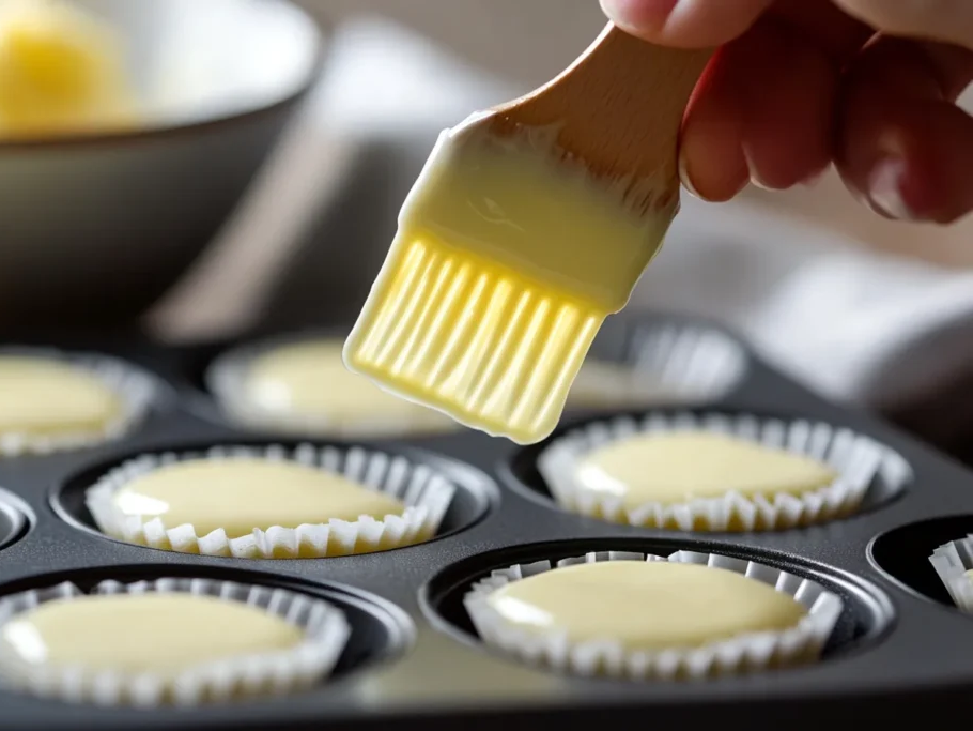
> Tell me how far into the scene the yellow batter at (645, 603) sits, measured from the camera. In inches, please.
About 17.6 in.
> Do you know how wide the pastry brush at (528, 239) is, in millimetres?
Approximately 44 mm.
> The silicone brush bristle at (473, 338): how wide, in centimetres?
Best guess: 3.8 cm.
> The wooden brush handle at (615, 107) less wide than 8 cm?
yes
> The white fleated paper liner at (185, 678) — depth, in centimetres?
I'd say 41.2 cm.
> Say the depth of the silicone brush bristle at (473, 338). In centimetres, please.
That's 45.8 cm.
